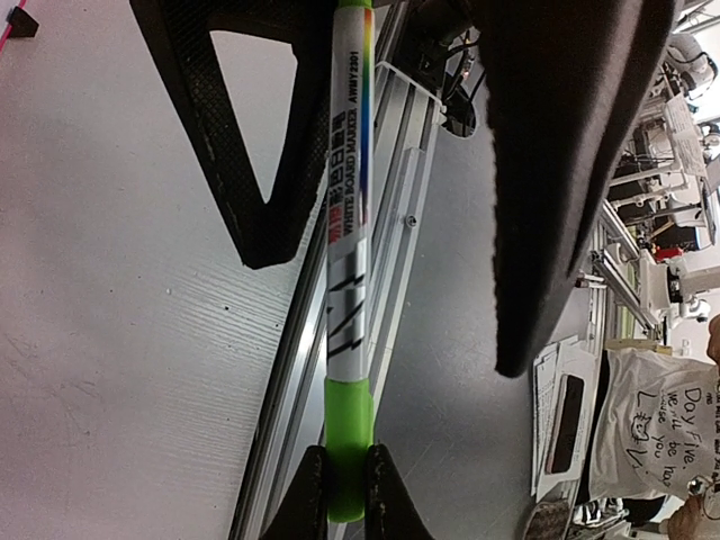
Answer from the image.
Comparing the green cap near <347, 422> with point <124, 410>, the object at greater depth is point <124, 410>.
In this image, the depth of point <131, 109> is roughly 249 mm.
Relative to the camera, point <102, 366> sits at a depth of 219 mm.
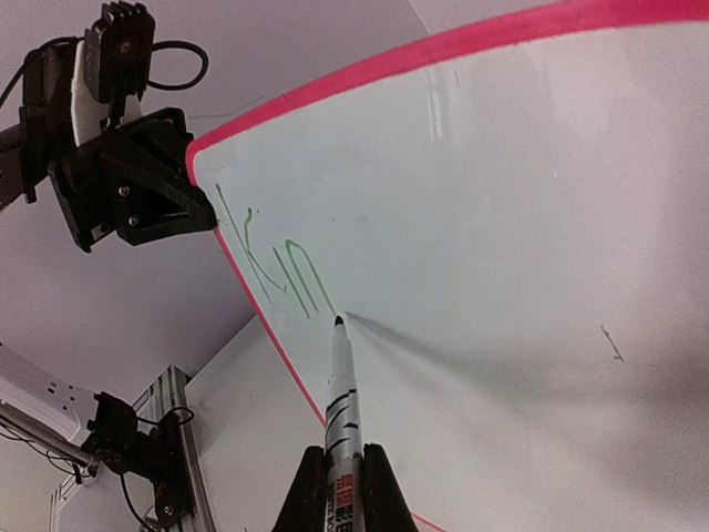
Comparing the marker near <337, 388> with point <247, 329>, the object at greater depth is point <247, 329>.
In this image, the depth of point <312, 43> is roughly 541 mm.
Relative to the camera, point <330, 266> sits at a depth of 137 mm.
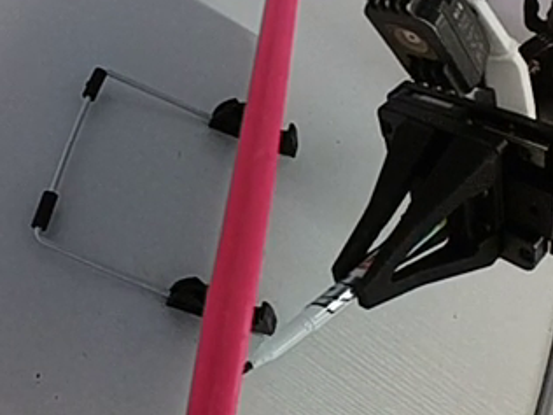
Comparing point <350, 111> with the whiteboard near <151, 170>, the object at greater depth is point <350, 111>.
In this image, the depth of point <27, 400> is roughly 325 mm.
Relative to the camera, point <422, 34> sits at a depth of 214 mm.
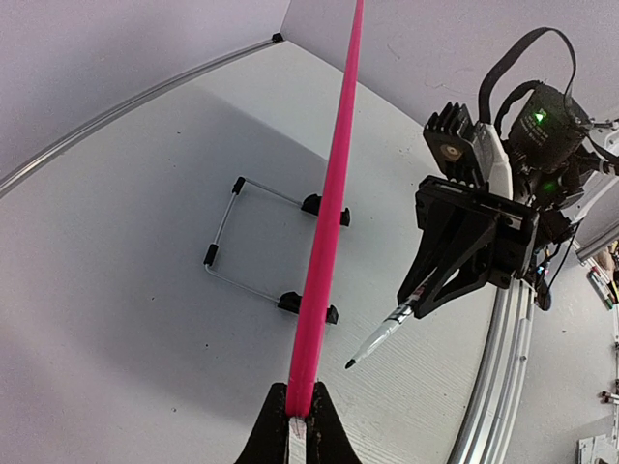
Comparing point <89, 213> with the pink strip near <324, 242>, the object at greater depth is point <89, 213>.
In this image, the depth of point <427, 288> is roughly 204 mm.
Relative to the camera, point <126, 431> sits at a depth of 259 mm.
